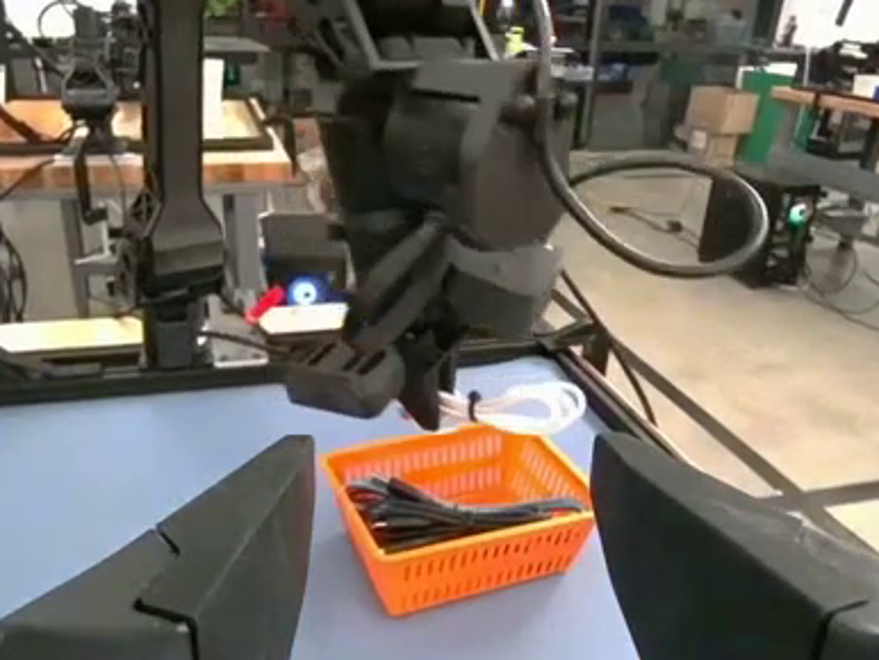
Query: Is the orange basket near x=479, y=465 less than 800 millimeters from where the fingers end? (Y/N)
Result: Y
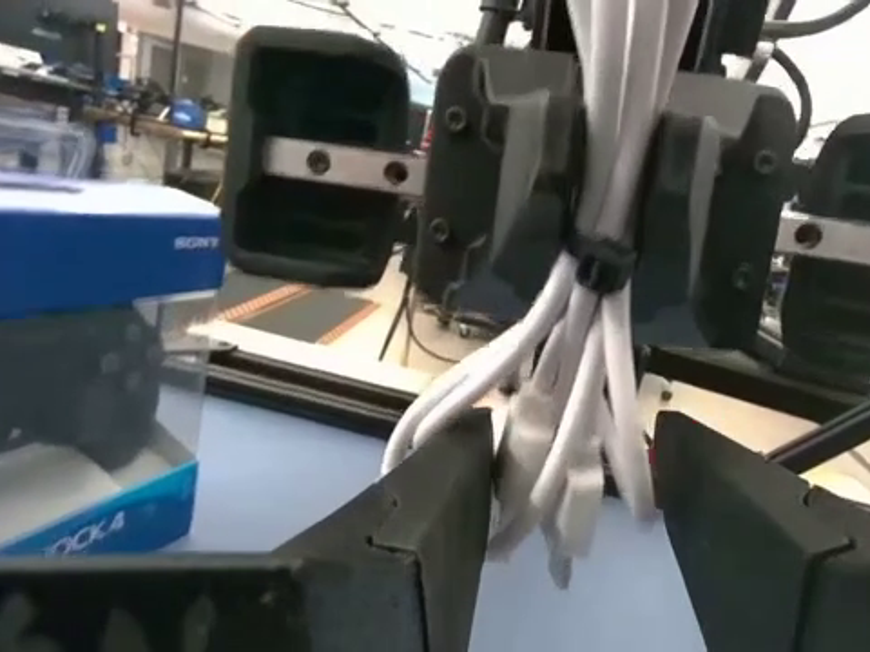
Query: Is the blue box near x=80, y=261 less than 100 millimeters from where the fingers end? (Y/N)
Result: N
